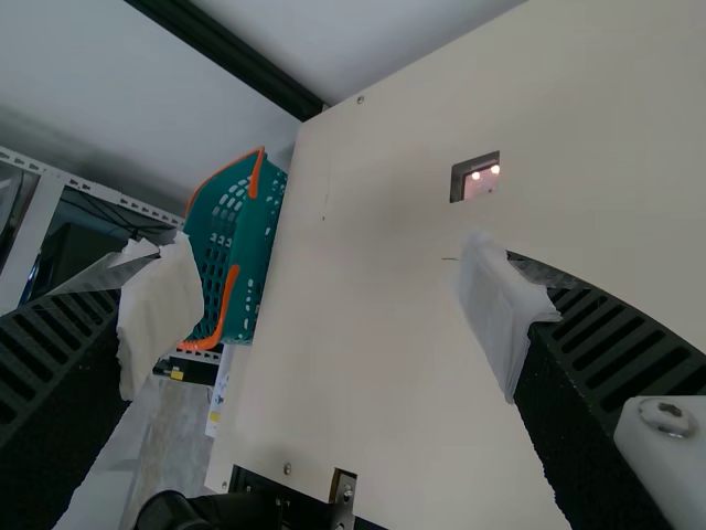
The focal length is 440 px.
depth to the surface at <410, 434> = 447 mm
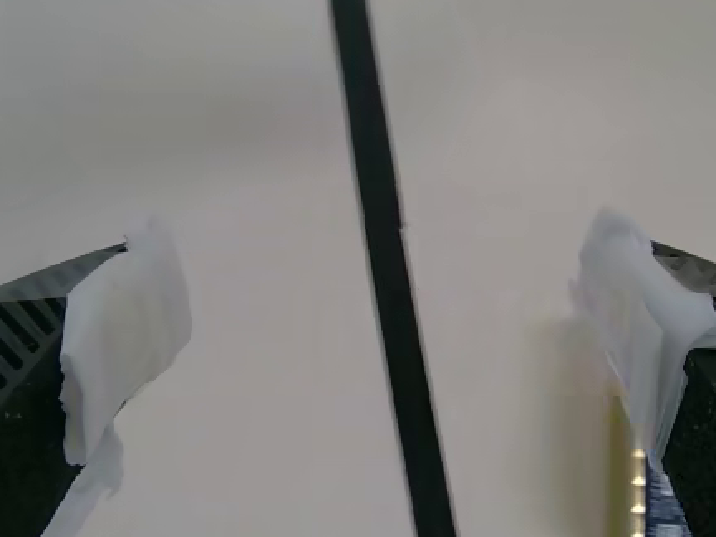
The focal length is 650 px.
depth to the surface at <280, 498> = 303 mm
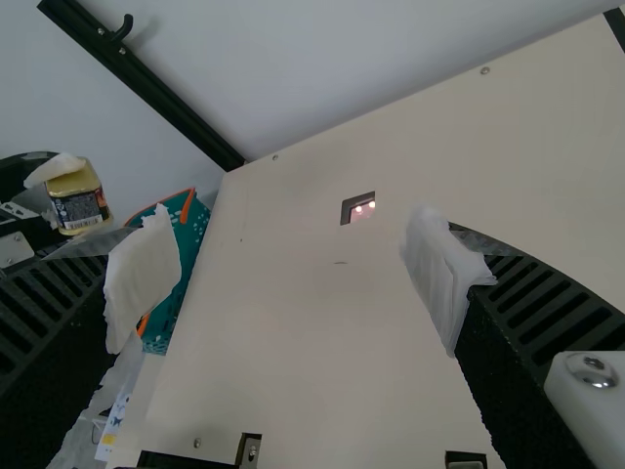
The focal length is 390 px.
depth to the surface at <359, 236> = 585 mm
